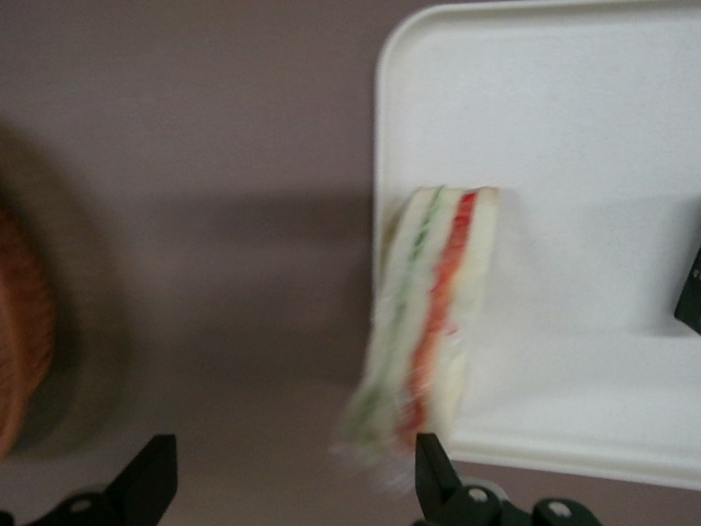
- Which is further into the scene, the surface at (669, 205) or the surface at (108, 68)?
- the surface at (108, 68)
- Depth-wise, the surface at (152, 293) or the surface at (629, 29): which comes first?
- the surface at (629, 29)
- How far off is the surface at (539, 290) from whoever took this picture?
- 0.262 m
- Tell me the distance between the camera and the surface at (638, 94).
- 0.227 m
- Taking depth into account, what's the distance between the surface at (669, 205) and the surface at (539, 290)?
- 0.084 m
- Has the surface at (665, 296) got more than 0.2 m of space between it and the camera? Write 1 for yes and 0 for no.
- 1
- distance from the surface at (152, 293) to the surface at (108, 68)?
- 0.154 m
